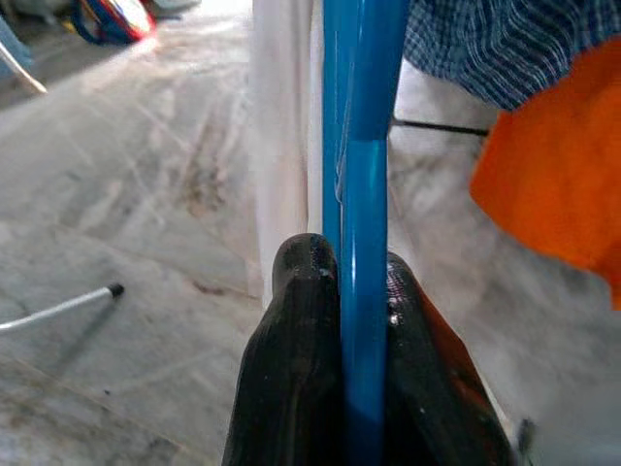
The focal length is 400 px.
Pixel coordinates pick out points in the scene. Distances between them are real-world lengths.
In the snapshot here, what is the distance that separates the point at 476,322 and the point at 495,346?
5.5 centimetres

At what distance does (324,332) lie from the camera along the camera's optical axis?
0.061 m

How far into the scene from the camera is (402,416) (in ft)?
0.178

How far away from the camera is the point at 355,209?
2.38 inches

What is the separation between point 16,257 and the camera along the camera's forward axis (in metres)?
0.952

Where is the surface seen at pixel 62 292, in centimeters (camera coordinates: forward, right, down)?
(88.2, -57.5, 13.7)

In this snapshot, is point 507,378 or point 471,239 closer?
point 507,378

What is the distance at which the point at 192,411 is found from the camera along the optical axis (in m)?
0.711

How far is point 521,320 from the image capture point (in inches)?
31.14

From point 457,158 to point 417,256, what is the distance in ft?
1.200

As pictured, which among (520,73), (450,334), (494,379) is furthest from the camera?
(494,379)

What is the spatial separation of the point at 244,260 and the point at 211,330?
17.7 cm

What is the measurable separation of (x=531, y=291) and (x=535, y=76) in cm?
48.4

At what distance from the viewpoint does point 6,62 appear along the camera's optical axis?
54.79 inches

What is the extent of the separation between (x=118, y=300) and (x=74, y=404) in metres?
0.218

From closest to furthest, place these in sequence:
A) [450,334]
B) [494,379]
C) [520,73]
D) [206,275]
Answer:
[450,334] < [520,73] < [494,379] < [206,275]

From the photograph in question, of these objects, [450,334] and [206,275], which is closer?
[450,334]

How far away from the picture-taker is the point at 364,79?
0.058 metres

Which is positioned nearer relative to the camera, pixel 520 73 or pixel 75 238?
pixel 520 73

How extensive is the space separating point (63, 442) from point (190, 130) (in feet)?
2.908

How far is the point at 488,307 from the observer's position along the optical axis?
0.812 meters

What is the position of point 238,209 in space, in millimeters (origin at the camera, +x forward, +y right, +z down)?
(1012, -200, -60)

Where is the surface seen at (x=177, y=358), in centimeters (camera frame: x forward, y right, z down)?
(77.8, -27.7, 25.1)
